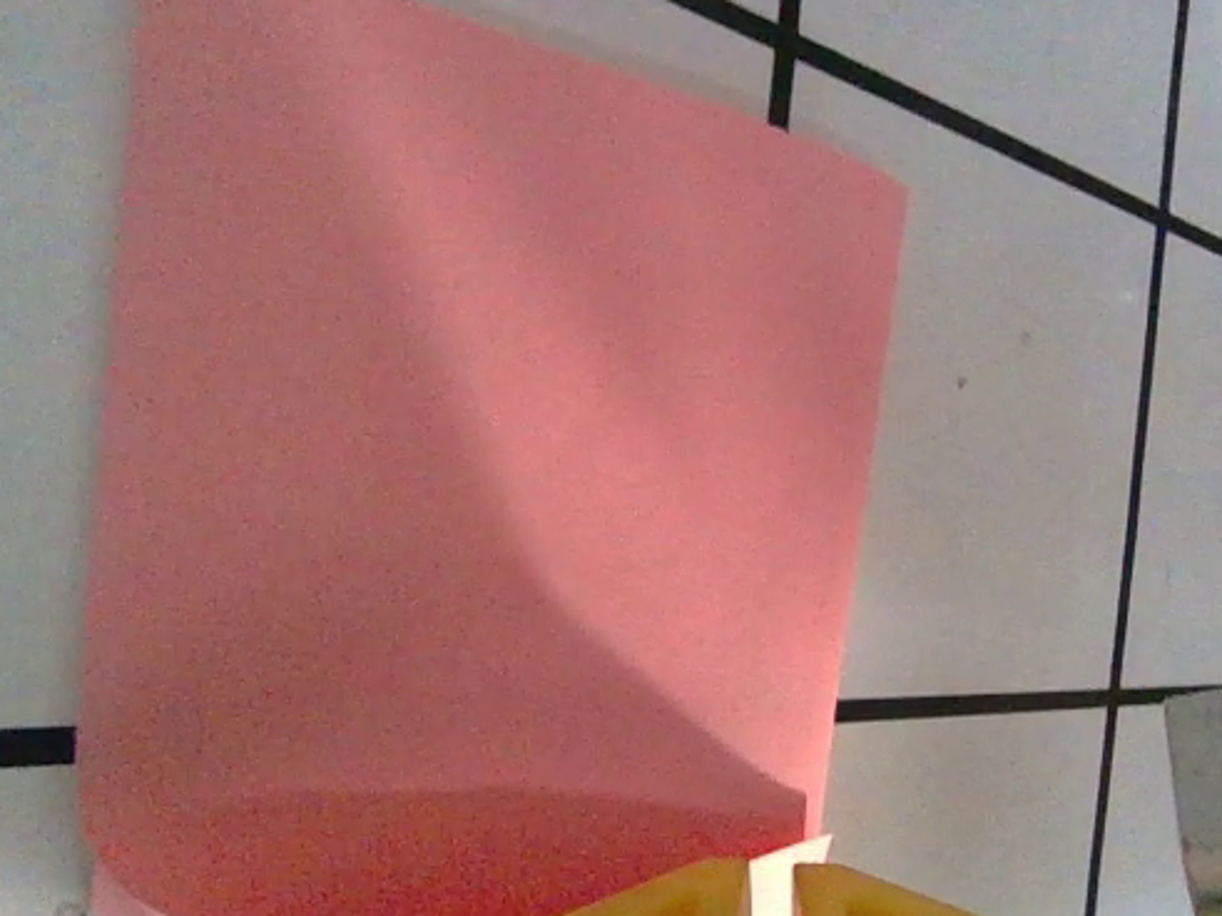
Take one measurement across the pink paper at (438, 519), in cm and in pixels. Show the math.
Actual size ≈ 10.2 cm
Edges: (98, 485), (853, 561)
Size in pixels = √((853 - 98)² + (561 - 485)²) = 759 px
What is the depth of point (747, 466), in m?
0.145
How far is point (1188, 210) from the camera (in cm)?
20.9
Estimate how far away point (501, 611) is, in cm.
12.5
